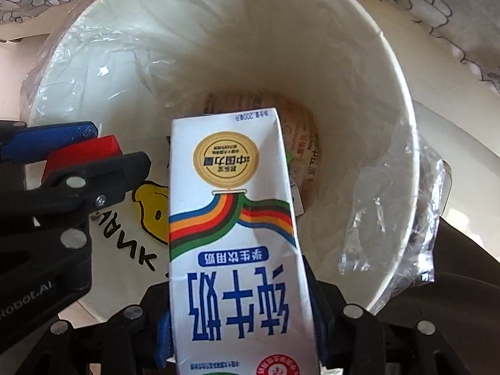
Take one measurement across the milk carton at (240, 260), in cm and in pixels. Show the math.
Physical size ≈ 4.7 cm
Opposite edges: (169, 270), (301, 253)
Size in the image = √((301 − 169)² + (270 − 253)²) = 133 px
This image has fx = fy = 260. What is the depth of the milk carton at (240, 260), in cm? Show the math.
Distance = focal length × physical size ÷ size in the image = 260 × 4.7 ÷ 133 = 9.2 cm
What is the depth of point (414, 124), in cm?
8.7
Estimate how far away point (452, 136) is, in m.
0.317
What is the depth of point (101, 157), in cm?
10.2
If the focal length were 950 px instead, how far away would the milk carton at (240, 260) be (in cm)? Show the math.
Distance = focal length × physical size ÷ size in the image = 950 × 4.7 ÷ 133 = 33.6 cm
